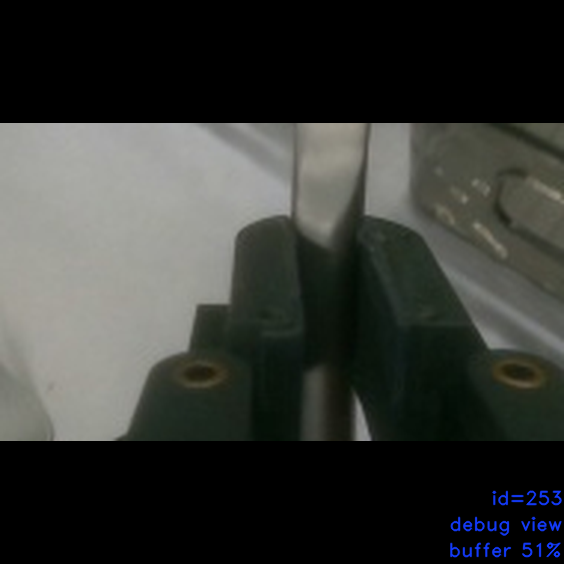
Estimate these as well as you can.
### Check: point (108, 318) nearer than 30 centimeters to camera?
yep

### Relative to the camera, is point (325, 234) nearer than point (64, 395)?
yep

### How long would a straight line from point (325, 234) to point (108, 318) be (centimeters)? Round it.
17 centimeters

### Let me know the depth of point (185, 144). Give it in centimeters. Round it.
26 centimeters

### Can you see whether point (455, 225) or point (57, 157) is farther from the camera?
point (57, 157)

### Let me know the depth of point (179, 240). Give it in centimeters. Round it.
25 centimeters

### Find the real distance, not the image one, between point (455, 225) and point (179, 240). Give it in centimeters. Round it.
10 centimeters

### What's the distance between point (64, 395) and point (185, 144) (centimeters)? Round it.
11 centimeters

